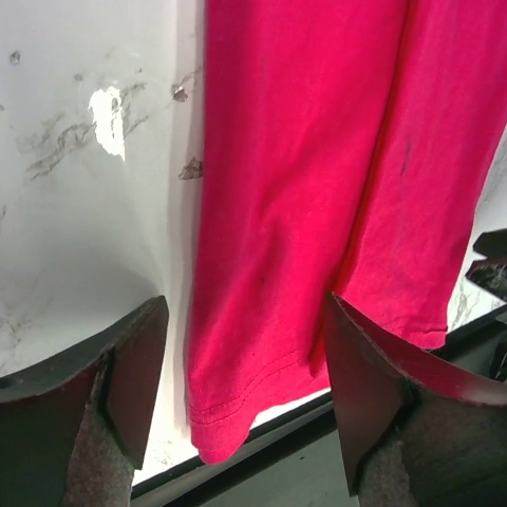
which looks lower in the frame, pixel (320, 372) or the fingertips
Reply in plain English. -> In the frame, pixel (320, 372) appears lower than the fingertips.
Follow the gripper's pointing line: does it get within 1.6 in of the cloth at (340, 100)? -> No
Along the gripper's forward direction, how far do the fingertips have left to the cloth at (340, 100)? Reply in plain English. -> Counting only the direction the gripper points, the cloth at (340, 100) is ahead of the jaw tips by 6.6 cm.
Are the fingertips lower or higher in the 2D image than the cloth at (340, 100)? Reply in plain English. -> In the 2D image, the fingertips appear lower than the cloth at (340, 100).
